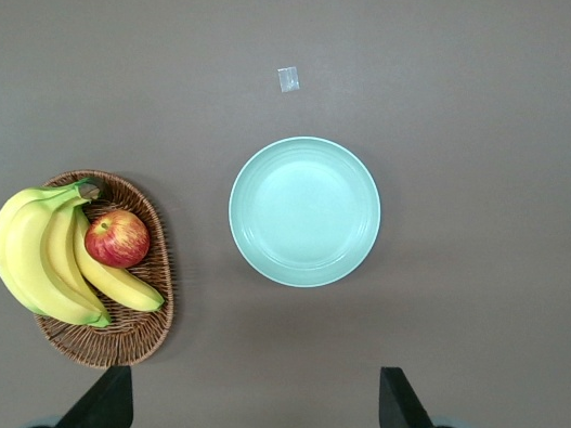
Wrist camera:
Prompt: What's the z-distance of the spot at (247, 34) from the camera?
Response: 547 mm

Prompt: what is distance between the basket at (133, 329) and the spot at (180, 417)
Response: 154 mm

Prompt: What distance is the basket at (133, 329) from the camera at?
Response: 594 mm

Prompt: Tell me how far into the scene the spot at (165, 18) sits, measured from the camera.
Response: 552 mm

